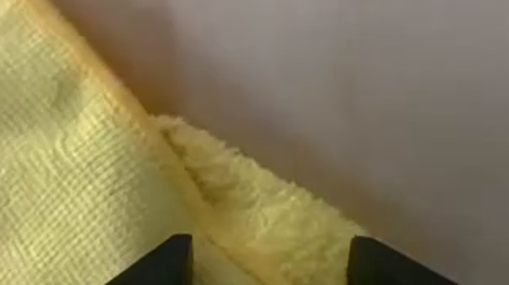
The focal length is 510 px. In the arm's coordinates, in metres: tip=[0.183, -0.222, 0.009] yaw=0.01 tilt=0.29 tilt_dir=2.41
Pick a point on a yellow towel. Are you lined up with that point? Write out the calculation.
Yellow towel: at (32, 183)
Going straight down, the gripper lands at: (282, 255)
Offset right in the picture ≈ -0.058 m
Offset up in the picture ≈ 0.016 m
Picture right, in the arm's axes = (cos(yaw), sin(yaw)) = (cos(0.01), sin(0.01)) = (1.000, 0.010)
Picture up, in the arm's axes = (-sin(yaw), cos(yaw)) = (-0.010, 1.000)
Move = offset right × picture right + offset up × picture up = -0.058 × (1.000, 0.010) + 0.016 × (-0.010, 1.000) = (-0.058, 0.015) m
New position = tip + move = (0.183, -0.222) + (-0.058, 0.015) = (0.125, -0.207) m
Distance to move = √((-0.058)² + 0.015²) = 0.060 m
Lined up (within 0.02 m)? 0.060 ≥ 0.02, so no
